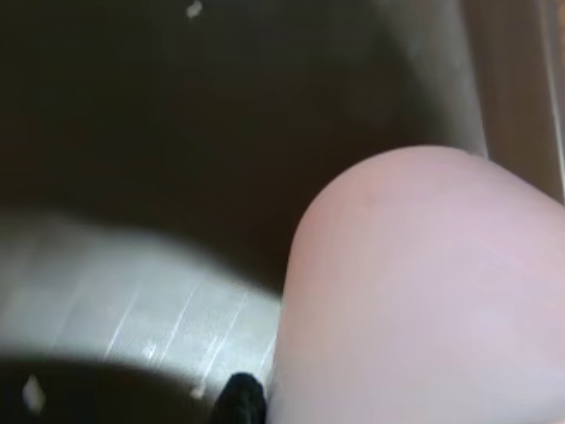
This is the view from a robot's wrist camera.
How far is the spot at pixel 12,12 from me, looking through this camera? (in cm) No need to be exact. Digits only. 11
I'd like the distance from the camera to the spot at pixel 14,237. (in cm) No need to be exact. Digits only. 12
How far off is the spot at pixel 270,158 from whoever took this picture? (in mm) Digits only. 130
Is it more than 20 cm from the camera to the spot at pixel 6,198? No.
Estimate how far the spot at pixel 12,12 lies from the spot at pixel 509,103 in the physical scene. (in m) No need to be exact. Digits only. 0.12
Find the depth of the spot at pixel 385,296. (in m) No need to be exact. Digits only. 0.08
